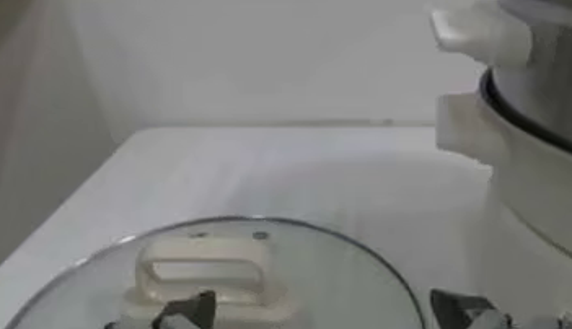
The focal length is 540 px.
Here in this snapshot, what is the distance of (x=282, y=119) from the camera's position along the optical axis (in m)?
0.699

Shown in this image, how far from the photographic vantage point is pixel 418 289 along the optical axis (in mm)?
387

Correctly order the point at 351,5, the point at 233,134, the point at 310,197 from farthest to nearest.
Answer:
the point at 233,134 → the point at 351,5 → the point at 310,197

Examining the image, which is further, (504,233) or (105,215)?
(105,215)

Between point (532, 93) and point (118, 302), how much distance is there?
1.011 feet

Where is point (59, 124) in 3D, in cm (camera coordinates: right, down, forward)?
(-31.0, -5.4, 73.9)

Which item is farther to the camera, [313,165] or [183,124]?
[183,124]

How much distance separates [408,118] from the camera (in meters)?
0.677

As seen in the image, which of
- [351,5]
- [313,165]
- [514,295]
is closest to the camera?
[514,295]

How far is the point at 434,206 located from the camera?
492 mm

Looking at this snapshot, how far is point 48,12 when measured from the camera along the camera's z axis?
676 millimetres

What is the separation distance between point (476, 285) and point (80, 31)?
1.840 feet

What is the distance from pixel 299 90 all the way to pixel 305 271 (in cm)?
32.2

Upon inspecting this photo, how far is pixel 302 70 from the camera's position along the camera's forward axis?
2.195ft

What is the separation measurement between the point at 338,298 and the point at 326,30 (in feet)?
1.211

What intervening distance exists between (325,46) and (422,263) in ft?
1.080

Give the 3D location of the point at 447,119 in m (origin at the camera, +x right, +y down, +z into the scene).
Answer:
(0.101, -0.028, 0.333)

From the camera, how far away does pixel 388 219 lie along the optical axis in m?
0.477

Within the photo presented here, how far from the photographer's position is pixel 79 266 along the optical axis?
435mm

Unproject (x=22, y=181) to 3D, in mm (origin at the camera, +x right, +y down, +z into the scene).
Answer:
(-384, 25, 784)

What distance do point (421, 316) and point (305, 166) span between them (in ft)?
0.842

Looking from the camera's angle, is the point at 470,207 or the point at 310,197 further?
the point at 310,197

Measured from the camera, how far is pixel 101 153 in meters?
0.751
